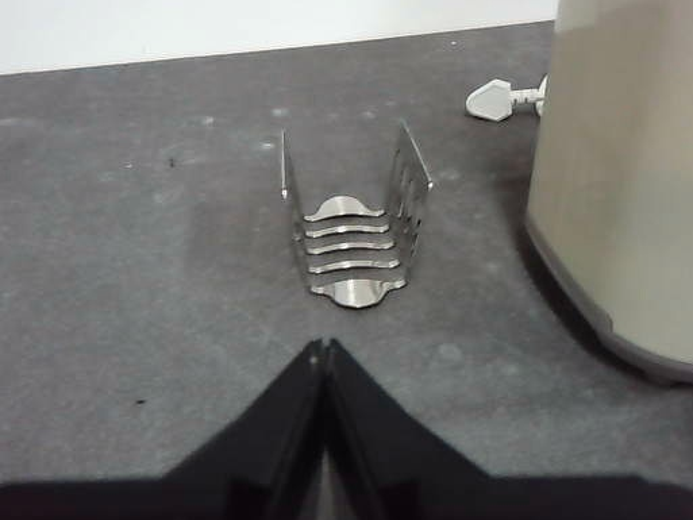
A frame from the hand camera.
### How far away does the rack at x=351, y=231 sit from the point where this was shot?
Close to 38.5 cm.

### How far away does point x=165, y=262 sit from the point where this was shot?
Close to 36.3 cm.

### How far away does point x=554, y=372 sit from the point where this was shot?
Close to 28.4 cm.

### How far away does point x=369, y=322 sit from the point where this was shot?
Close to 31.6 cm.

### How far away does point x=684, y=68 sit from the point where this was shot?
Close to 20.1 cm.

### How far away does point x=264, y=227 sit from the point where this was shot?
Close to 39.3 cm.

